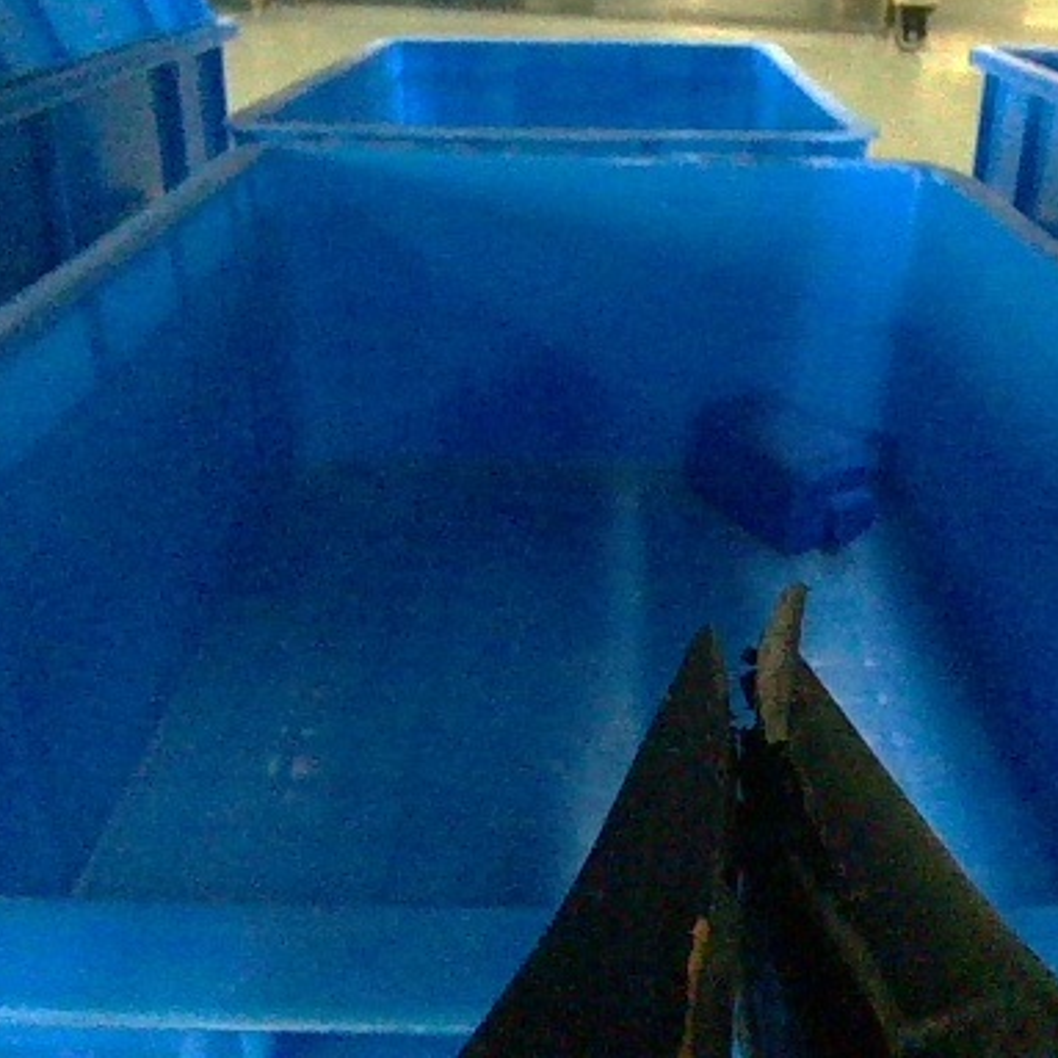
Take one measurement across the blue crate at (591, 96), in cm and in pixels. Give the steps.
Physical size ≈ 31.3 cm
Edges: (292, 91), (836, 101)
Size in the image = √((836 − 292)² + (101 − 91)²) = 544 px
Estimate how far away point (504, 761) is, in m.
0.379
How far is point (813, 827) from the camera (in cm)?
7.7
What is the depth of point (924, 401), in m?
0.487
